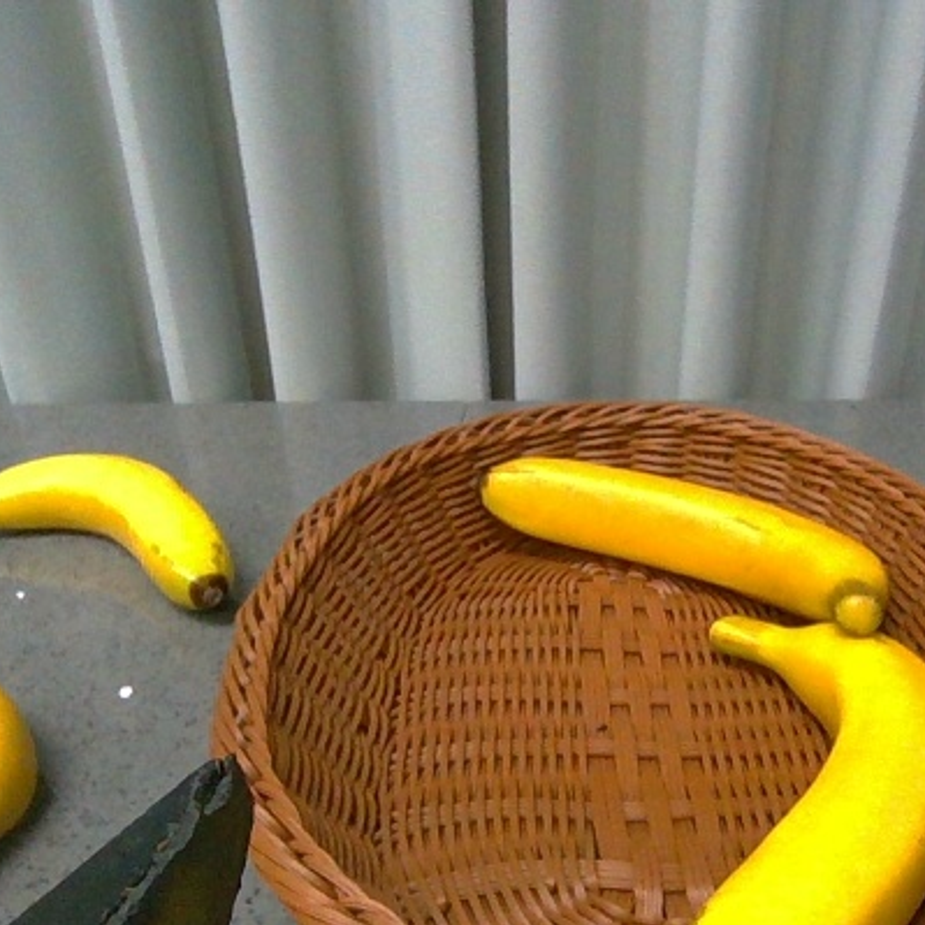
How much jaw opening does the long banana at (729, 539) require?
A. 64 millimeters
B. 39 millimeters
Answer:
B.
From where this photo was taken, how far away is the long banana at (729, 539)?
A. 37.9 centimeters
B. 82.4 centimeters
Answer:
A.
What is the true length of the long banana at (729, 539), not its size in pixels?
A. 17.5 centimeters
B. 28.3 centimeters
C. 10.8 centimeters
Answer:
A.
